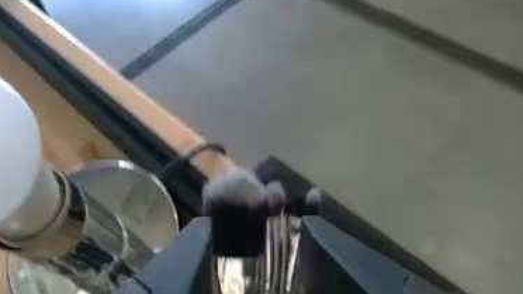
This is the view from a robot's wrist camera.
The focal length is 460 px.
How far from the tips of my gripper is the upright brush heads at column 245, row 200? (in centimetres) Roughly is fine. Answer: 2
